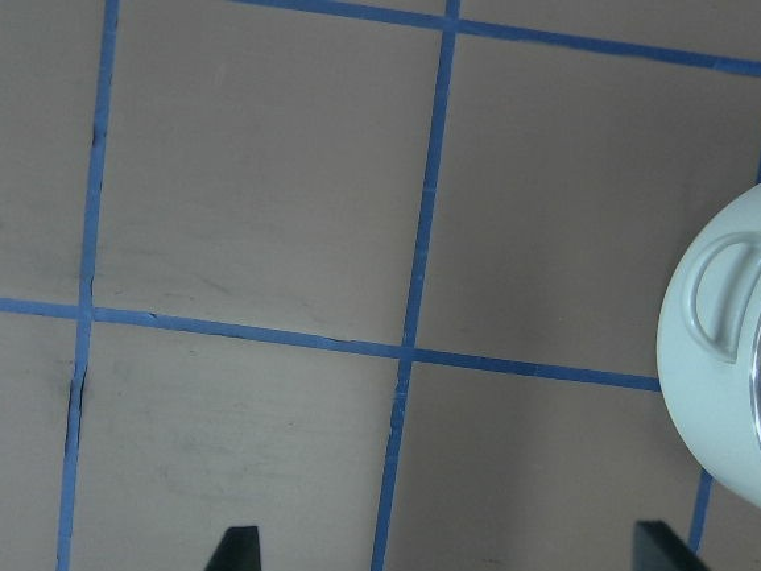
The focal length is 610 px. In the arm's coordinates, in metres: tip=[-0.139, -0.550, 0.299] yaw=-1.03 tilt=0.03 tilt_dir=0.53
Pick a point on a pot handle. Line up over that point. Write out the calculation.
Pot handle: at (730, 297)
Spot straight below the gripper: (410, 364)
Gap right in the image: about 0.183 m
Gap up in the image: about 0.054 m
Image right, in the arm's axes = (cos(yaw), sin(yaw)) = (cos(-1.03), sin(-1.03)) = (0.515, -0.857)
Image up, in the arm's axes = (-sin(yaw), cos(yaw)) = (0.857, 0.515)
Move = gap right * image right + gap up * image up = 0.183 * (0.515, -0.857) + 0.054 * (0.857, 0.515) = (0.141, -0.129) m
Goal = tip + move = (-0.139, -0.550) + (0.141, -0.129) = (0.002, -0.679) m
Length of the move = sqrt(0.141^2 + (-0.129)^2) = 0.191 m
Lined up before the move (within 0.02 m)? 0.191 >= 0.02, so no
